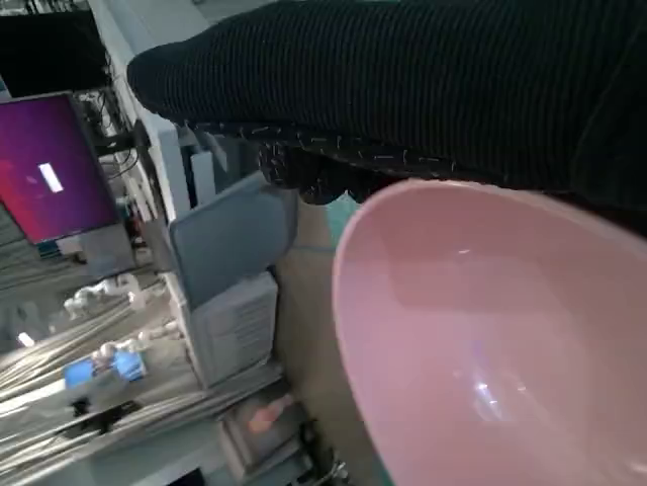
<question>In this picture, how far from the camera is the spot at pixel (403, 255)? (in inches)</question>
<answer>7.8 in</answer>
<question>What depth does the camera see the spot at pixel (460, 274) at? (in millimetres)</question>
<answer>201 mm</answer>
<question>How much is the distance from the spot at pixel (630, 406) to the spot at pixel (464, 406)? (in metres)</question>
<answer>0.080 m</answer>
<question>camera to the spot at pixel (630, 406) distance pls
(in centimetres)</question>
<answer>16.4 cm</answer>
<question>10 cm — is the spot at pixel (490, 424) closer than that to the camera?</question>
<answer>no</answer>
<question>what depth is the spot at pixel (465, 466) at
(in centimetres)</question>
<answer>21.4 cm</answer>
